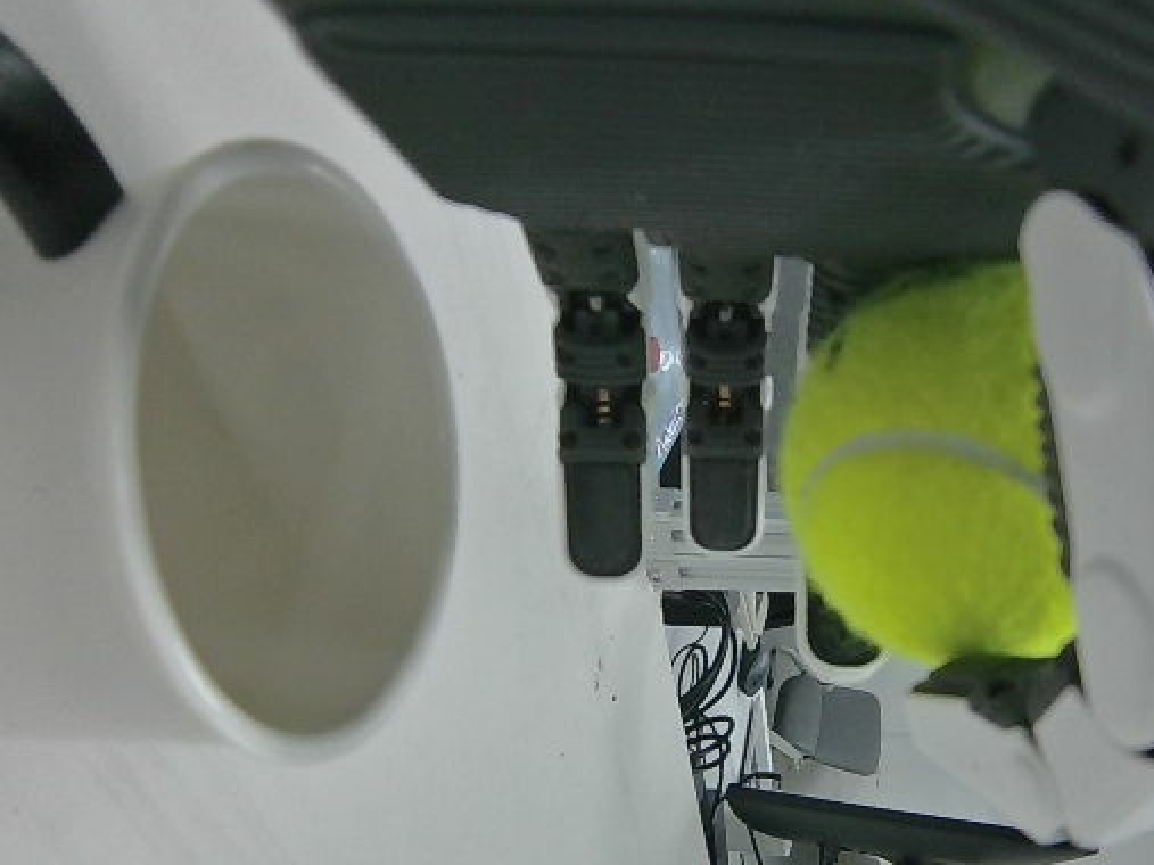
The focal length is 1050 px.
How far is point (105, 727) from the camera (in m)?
0.173
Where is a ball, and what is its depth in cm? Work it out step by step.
Location: (929, 460)
Edges: (889, 282), (944, 667)
Span in pixels = √((944 - 889)² + (667 - 282)²) = 389 px
True span ≈ 4.5 cm
Distance from the camera = focal length × true span / span in pixels = 1050 × 4.5 / 389 = 12.1 cm
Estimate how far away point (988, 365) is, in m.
0.110
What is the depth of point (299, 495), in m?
0.219
